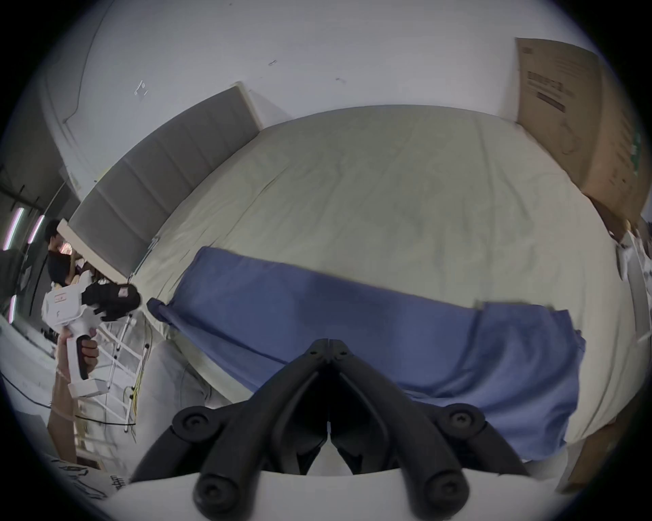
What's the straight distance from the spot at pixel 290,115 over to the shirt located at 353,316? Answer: About 1.195 meters, straight-line.
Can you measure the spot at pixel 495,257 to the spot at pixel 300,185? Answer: 0.397 meters or so.
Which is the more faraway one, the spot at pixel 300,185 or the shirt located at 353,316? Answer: I'd go with the spot at pixel 300,185.
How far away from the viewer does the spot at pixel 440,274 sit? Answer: I'd estimate 0.214 meters.
